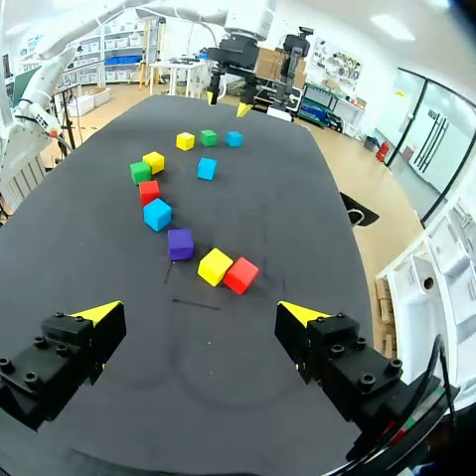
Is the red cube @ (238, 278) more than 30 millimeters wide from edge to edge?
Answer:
Yes.
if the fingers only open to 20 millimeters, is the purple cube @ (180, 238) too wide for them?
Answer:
Yes.
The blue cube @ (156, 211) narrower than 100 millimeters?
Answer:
Yes.
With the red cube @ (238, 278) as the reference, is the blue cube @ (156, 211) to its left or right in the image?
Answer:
left
